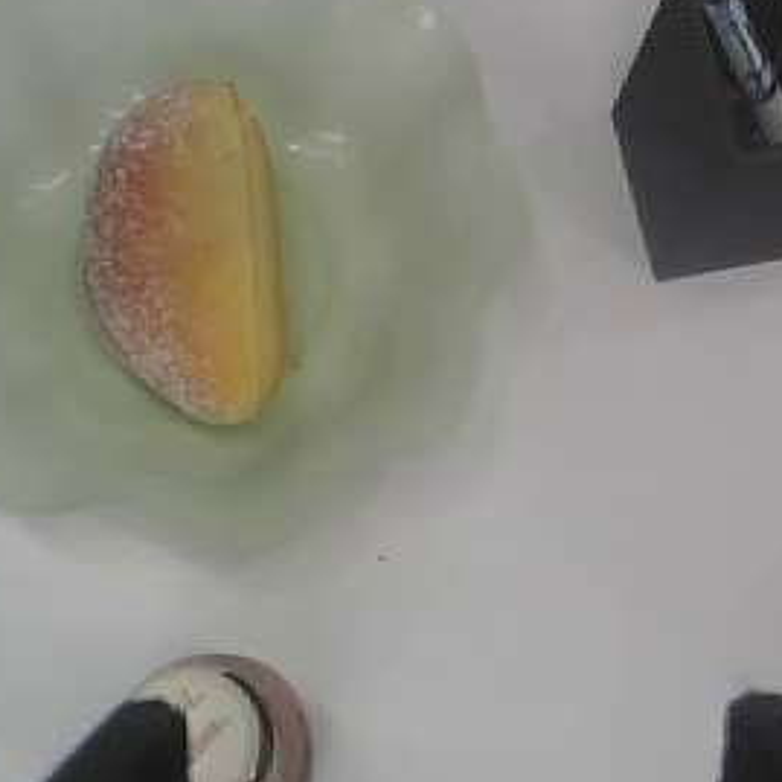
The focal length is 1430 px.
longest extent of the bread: 10.9 centimeters
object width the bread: 6.2 centimeters
